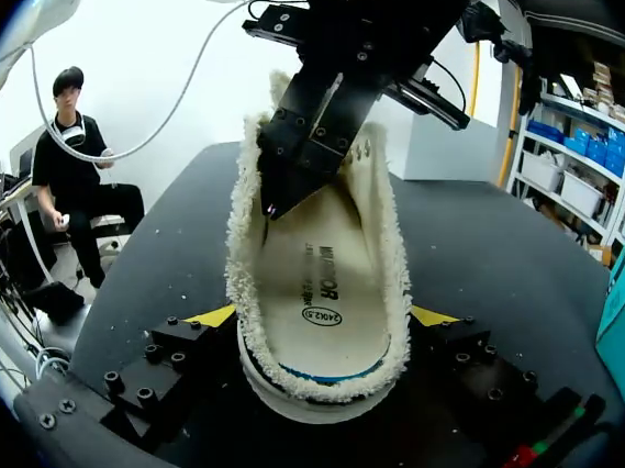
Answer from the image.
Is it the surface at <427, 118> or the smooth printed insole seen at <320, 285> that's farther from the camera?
The surface at <427, 118>.

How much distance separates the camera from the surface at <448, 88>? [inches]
48.8 inches.

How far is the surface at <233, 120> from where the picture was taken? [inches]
47.7 inches.

